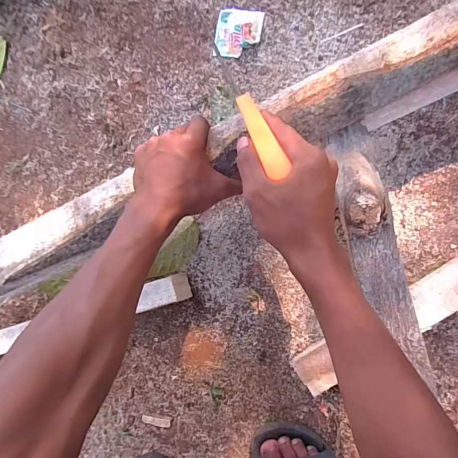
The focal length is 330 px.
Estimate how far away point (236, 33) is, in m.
0.51
